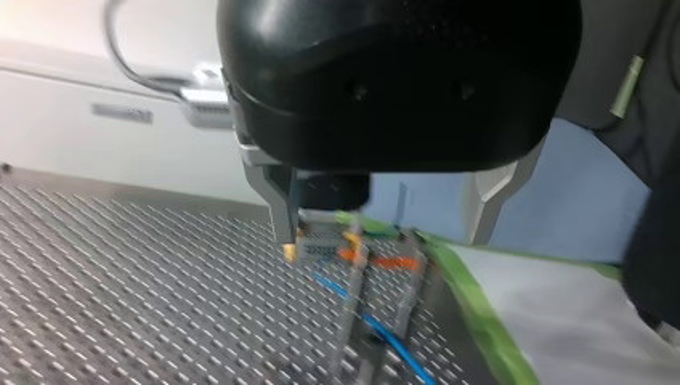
Input: Estimate the distance from the camera to point (193, 252).
Output: 50.2 cm
Input: I'd like to know how much farther point (533, 251) is than point (539, 310) from where the camera is.
Output: 20.2 cm
Input: Between point (658, 286) and point (600, 329), what's closest to the camera?
Output: point (600, 329)
Input: Distance, point (600, 329) to point (658, 286)?
Output: 15.6 cm
Input: Could you tell me how far apart point (223, 222) and point (533, 251) really are?
Output: 47.8 cm
Input: What is the distance between the camera and point (661, 291)?
Output: 64.4 cm
